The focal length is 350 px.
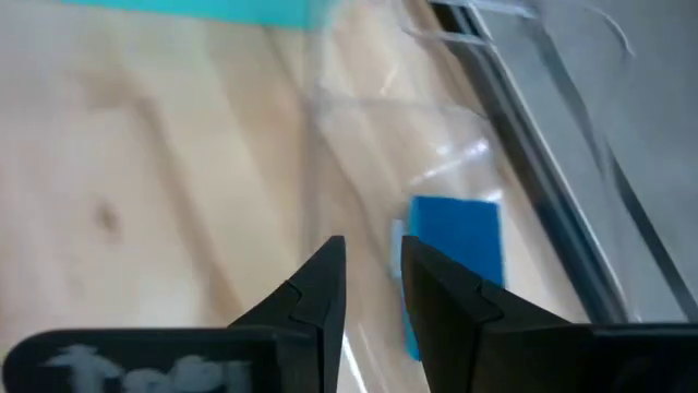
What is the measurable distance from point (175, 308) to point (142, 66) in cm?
16.0

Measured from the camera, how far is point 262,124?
0.246 m

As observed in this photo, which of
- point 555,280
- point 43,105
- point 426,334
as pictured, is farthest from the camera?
point 555,280

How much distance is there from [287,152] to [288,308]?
191 mm

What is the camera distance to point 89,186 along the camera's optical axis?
0.703 ft

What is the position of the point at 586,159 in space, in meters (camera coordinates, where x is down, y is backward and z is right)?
(-0.032, -0.313, 0.212)

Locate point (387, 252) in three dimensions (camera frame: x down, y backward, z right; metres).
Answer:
(0.039, -0.246, 0.028)

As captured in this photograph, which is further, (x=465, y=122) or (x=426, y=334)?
(x=465, y=122)

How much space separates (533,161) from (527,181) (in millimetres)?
17

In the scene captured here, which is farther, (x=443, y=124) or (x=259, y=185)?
(x=443, y=124)

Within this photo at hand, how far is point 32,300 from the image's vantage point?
7.71 inches

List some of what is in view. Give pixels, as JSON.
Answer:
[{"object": "blue rectangular sponge", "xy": [456, 253]}]

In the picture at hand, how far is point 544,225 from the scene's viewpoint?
276mm

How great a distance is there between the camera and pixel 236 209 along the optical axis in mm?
230

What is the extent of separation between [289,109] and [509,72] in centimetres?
17.9

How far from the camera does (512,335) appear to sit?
0.054m

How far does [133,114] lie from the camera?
22.8cm

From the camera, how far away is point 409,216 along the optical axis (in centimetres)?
25.4
